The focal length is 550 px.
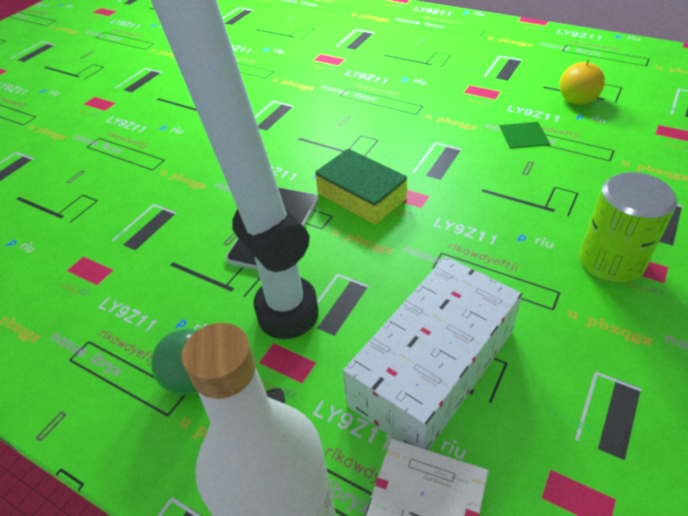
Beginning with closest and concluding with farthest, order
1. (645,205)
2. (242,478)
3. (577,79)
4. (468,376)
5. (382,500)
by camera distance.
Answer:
(242,478), (382,500), (468,376), (645,205), (577,79)

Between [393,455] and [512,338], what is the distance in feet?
0.647

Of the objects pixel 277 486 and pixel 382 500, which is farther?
pixel 382 500

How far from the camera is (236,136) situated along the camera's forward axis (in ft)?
1.413

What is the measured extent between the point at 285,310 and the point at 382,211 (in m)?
0.211

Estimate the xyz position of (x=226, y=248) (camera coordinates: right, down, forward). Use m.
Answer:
(-0.153, -0.013, 0.724)

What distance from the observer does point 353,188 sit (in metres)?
0.731

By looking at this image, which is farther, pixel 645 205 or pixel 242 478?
pixel 645 205

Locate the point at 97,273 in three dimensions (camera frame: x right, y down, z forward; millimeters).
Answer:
(-314, 19, 707)

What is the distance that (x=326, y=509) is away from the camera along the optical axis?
14.11 inches

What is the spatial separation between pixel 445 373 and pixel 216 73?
0.316 metres

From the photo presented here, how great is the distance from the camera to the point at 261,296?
61.8cm

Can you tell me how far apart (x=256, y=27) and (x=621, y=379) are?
0.995 metres

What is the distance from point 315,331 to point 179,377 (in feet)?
0.518

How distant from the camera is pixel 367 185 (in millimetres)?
734

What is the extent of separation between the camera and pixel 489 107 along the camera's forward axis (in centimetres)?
91.7

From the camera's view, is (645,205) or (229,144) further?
(645,205)

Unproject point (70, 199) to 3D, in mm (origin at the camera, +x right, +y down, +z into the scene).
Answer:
(-401, -85, 814)

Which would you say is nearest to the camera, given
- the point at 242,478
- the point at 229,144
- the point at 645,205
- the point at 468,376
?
the point at 242,478

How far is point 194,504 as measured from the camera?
499 mm

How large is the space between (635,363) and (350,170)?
41.5cm

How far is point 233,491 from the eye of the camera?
0.972 feet

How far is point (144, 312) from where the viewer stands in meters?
0.657
